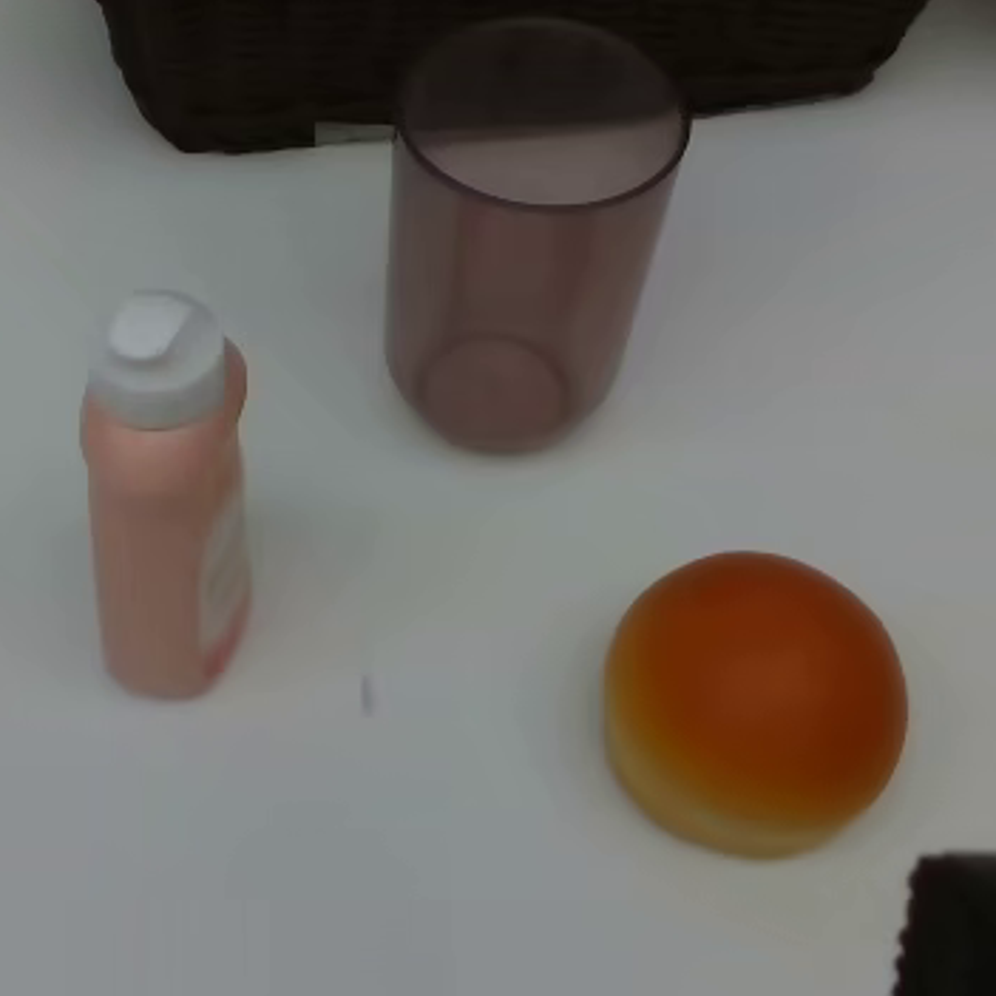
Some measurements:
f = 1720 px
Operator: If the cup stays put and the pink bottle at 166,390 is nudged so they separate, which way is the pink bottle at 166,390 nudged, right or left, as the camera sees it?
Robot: Left.
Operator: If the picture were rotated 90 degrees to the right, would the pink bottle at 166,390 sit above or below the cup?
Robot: Above.
